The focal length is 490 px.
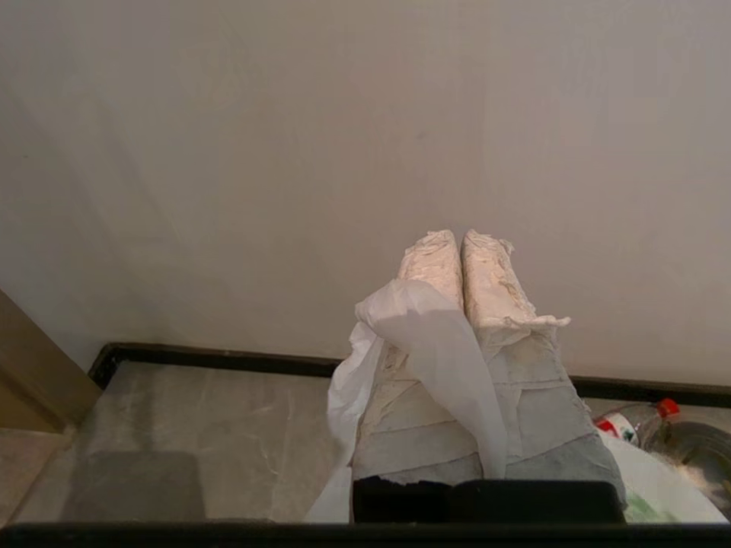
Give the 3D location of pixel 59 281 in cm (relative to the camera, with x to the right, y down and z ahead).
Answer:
(-48.1, 1.3, 82.3)

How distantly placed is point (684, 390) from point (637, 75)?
1.874ft

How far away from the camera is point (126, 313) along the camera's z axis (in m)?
0.864

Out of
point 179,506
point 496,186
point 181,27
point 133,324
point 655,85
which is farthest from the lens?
point 133,324

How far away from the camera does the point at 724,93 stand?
40.7 centimetres

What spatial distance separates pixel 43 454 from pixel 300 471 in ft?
1.422

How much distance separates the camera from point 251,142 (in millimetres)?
549

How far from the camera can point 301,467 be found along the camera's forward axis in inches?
30.38

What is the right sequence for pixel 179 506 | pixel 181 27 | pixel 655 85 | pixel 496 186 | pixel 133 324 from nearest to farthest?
pixel 655 85, pixel 181 27, pixel 496 186, pixel 179 506, pixel 133 324

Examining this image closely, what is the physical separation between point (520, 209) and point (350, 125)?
211 mm

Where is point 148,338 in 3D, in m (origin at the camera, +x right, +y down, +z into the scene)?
(-0.384, 0.116, 0.916)

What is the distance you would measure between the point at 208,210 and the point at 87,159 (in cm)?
14.6

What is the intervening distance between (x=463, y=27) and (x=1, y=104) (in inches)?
20.10

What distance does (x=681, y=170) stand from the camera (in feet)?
1.539

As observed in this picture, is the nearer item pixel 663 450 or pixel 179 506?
pixel 663 450

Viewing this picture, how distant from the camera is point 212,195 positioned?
2.040 ft

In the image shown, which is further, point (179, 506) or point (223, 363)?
point (223, 363)

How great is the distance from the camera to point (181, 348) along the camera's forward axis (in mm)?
921

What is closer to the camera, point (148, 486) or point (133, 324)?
point (148, 486)

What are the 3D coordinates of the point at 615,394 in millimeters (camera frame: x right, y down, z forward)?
(416, 201, 770)

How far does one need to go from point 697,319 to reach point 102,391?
0.982 m

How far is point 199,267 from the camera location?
735 millimetres

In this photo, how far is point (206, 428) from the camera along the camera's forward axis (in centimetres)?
84.4
